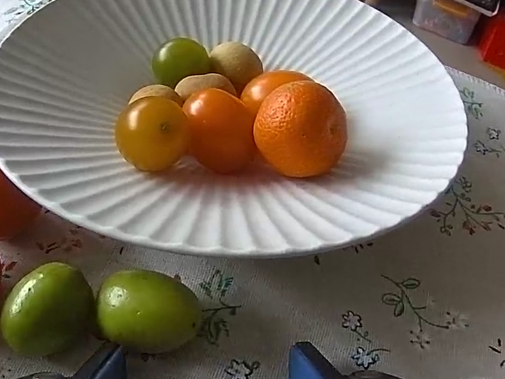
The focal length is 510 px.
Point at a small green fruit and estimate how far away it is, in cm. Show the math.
Position in the image: (148, 312)
Endpoints: (97, 305), (201, 318)
Size in the image = √((201 − 97)² + (318 − 305)²) = 105 px
True size ≈ 3.3 cm
Distance = focal length × true size ÷ size in the image = 510 × 3.3 ÷ 105 = 16.0 cm
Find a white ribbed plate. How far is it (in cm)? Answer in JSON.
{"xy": [58, 85], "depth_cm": 21.0}
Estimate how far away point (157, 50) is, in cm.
22.8
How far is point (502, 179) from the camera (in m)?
0.237
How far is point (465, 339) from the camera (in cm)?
17.7
